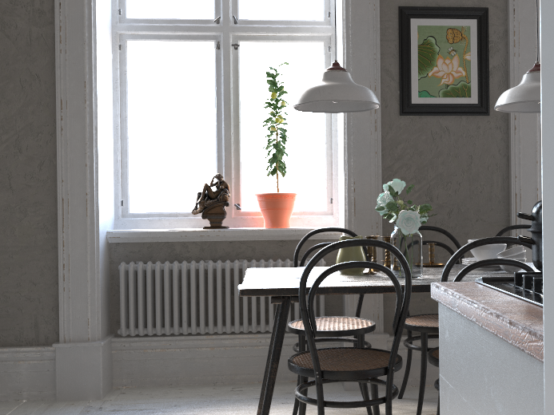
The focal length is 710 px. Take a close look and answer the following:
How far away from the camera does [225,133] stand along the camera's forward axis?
4.34m

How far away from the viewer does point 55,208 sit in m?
3.97

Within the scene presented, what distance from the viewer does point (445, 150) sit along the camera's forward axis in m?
3.97

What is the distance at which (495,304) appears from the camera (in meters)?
1.17

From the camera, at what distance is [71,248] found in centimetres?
394

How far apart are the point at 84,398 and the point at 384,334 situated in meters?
1.66

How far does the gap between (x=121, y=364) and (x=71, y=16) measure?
196 centimetres

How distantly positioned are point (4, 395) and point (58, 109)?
1565mm

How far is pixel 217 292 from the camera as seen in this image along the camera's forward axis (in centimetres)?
409

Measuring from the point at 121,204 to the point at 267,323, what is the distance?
3.72 feet

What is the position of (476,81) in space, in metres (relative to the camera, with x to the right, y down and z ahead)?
(1.14, -0.72, 3.96)

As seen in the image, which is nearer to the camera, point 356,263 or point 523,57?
point 356,263

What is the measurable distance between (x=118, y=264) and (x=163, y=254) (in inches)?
10.2

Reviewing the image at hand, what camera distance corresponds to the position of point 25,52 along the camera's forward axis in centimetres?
397

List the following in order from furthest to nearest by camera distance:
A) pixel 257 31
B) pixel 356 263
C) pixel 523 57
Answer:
pixel 257 31
pixel 523 57
pixel 356 263

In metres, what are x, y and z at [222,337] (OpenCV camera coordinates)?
(-0.31, 0.75, 4.14)

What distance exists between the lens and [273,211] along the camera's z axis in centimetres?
414

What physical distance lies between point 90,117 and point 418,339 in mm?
2129

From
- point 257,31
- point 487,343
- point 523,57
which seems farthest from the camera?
point 257,31

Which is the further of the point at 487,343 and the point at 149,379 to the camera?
the point at 149,379

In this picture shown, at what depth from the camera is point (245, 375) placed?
13.7 feet

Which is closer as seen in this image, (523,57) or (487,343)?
(487,343)

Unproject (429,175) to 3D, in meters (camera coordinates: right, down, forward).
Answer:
(0.87, -0.18, 3.97)
